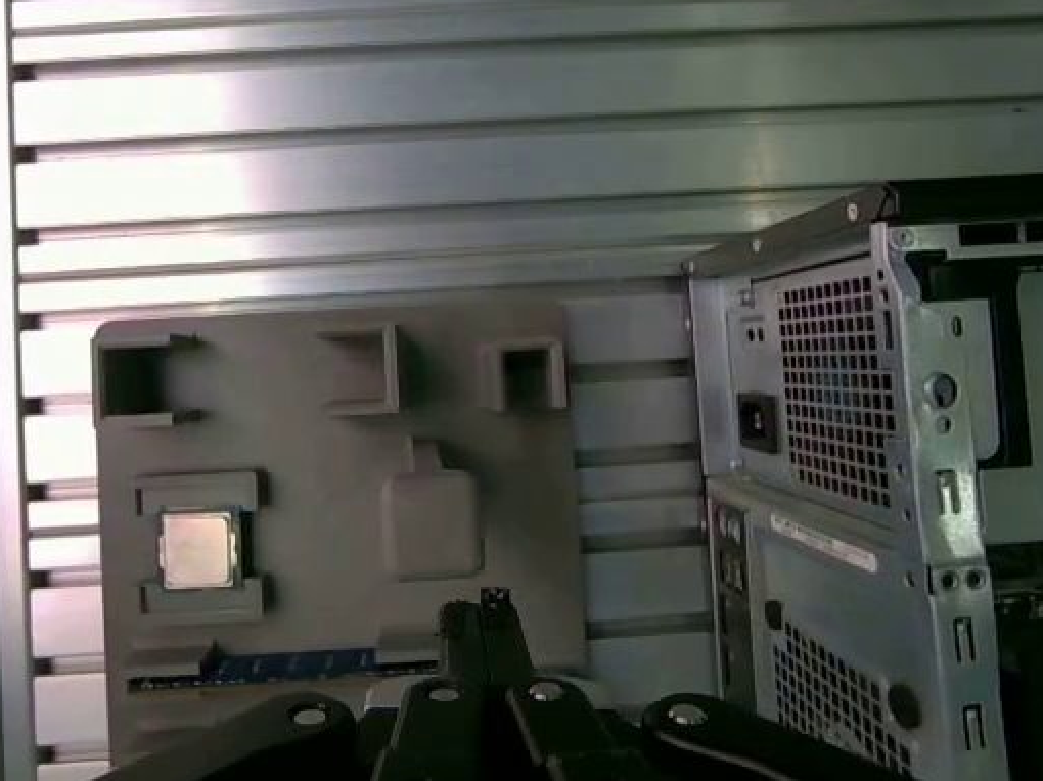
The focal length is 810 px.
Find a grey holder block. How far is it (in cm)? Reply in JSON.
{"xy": [524, 371], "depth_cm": 36.5}
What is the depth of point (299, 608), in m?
0.367
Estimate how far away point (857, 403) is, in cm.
26.7
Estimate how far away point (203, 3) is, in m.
0.390
